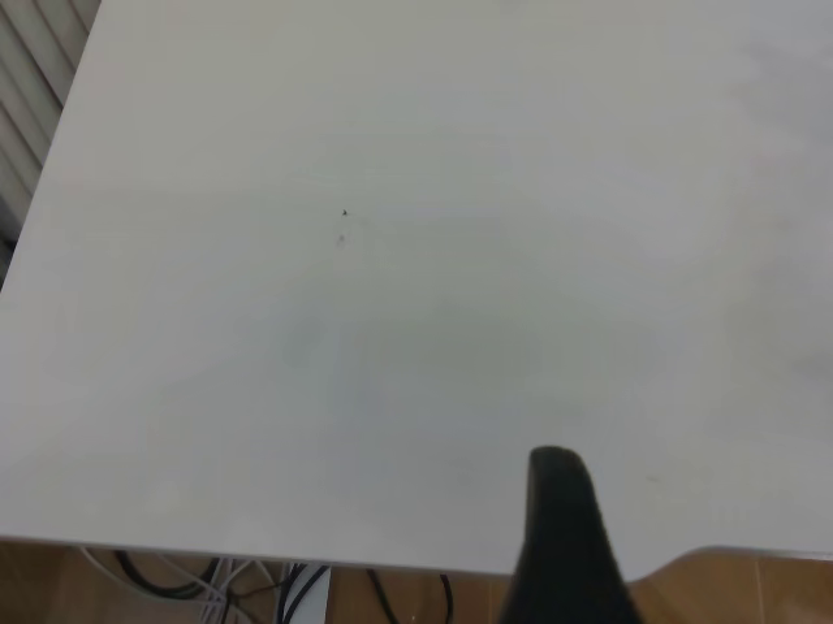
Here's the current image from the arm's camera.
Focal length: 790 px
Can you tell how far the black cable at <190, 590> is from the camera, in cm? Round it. Its depth is about 155 cm.
